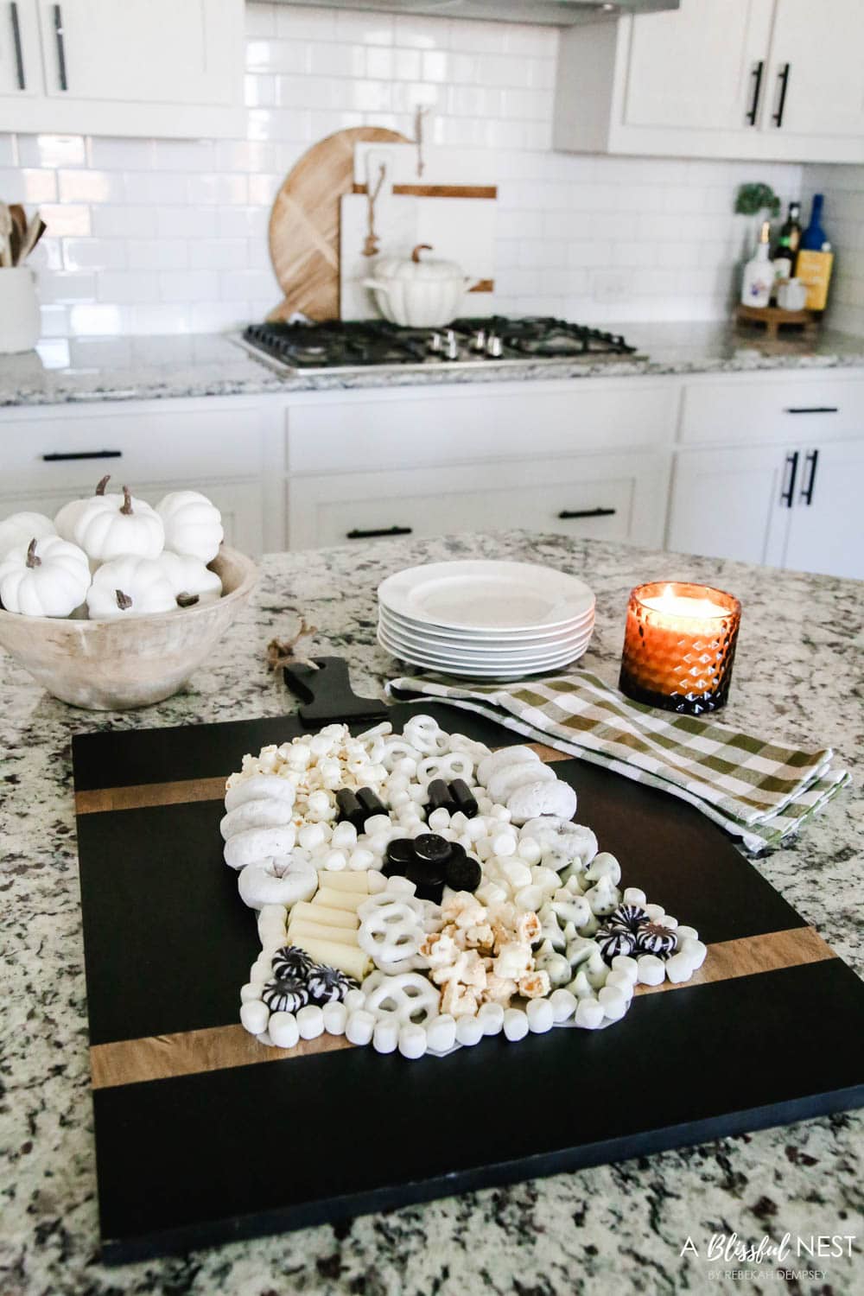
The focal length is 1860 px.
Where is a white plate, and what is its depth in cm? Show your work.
Position in the image: (487, 596)
Endpoints: (378, 591), (594, 599)
Span in the image = sqrt((594 - 378)^2 + (599 - 591)^2) = 216 px
Real span ≈ 21.5 cm
Depth = focal length * real span / span in the image = 1860 * 21.5 / 216 = 185.1 cm
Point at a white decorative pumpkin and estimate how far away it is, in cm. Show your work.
Position in the image: (417, 289)
Endpoints: (363, 282), (464, 295)
Span in the image = sqrt((464 - 363)^2 + (295 - 282)^2) = 102 px
Real span ≈ 19.3 cm
Depth = focal length * real span / span in the image = 1860 * 19.3 / 102 = 351.9 cm
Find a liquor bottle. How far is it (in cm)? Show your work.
Position in the image: (815, 259)
Endpoints: (815, 193), (816, 314)
Span in the image = sqrt((816 - 815)^2 + (314 - 193)^2) = 121 px
Real span ≈ 25.5 cm
Depth = focal length * real span / span in the image = 1860 * 25.5 / 121 = 392.0 cm
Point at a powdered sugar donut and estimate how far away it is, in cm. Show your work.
Position in the image: (276, 883)
Endpoints: (238, 886), (316, 879)
Span in the image = sqrt((316 - 238)^2 + (886 - 879)^2) = 78 px
Real span ≈ 5.9 cm
Depth = focal length * real span / span in the image = 1860 * 5.9 / 78 = 140.7 cm
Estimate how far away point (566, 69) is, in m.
3.639
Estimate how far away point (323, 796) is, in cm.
146.6
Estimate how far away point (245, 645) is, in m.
1.852
